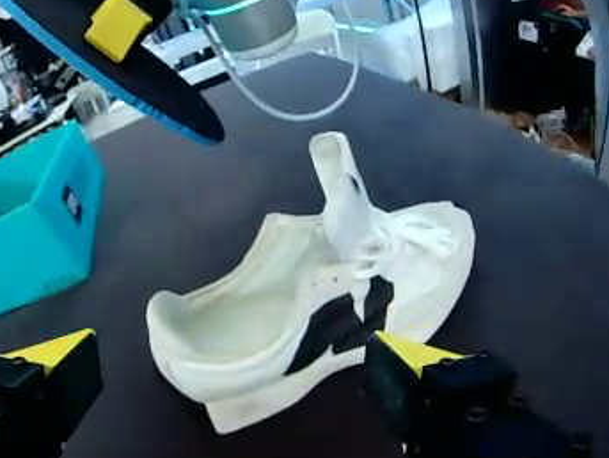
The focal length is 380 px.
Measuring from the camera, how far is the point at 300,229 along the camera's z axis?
0.921 feet

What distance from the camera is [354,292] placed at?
0.26 metres

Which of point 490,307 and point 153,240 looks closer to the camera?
point 490,307

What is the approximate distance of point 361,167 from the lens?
0.51 m

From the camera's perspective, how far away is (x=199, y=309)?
26.1cm

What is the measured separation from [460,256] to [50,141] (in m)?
0.76

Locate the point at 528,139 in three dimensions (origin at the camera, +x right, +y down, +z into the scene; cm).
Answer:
(33.5, -11.9, 47.1)

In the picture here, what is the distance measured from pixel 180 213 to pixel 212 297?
0.950 ft

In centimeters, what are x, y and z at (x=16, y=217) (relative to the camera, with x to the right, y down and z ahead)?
(-34.5, -0.7, 35.9)

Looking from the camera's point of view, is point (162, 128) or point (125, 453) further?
point (162, 128)

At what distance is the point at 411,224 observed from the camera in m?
0.28

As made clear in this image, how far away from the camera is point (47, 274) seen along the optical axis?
0.42 metres

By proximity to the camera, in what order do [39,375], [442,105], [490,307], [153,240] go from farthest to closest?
1. [442,105]
2. [153,240]
3. [490,307]
4. [39,375]

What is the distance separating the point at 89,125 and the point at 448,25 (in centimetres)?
236.8

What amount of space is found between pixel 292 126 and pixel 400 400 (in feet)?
2.04

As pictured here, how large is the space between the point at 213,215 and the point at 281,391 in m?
0.30

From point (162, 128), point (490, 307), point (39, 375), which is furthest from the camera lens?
point (162, 128)

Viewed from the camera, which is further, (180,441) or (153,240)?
(153,240)

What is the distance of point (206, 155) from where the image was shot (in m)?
0.66

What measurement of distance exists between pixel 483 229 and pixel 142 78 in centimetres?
35.5

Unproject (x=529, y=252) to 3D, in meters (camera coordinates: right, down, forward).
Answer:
(0.231, 0.029, 0.333)

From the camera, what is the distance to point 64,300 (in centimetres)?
42.2

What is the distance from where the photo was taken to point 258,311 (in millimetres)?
271
